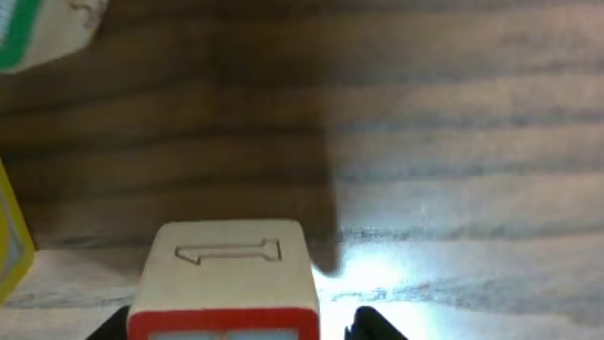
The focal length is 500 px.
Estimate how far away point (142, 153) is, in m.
0.099
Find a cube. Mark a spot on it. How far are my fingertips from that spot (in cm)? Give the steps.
Where the fingertips would meet: pixel (235, 335), depth: about 9.5 cm
Cube: pixel (226, 311), depth: about 7.6 cm
Forward = object depth - fingertip depth = 7.6 - 9.5 = -1.9 cm
Right of the fingertips: about -0.1 cm
Down from the fingertips: about -1.0 cm
Total distance = sqrt(forward^2 + right^2 + down^2) = sqrt((-1.9)^2 + (-0.1)^2 + (-1.0)^2) = 2.1 cm
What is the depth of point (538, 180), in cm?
10.0
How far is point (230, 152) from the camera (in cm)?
9.9
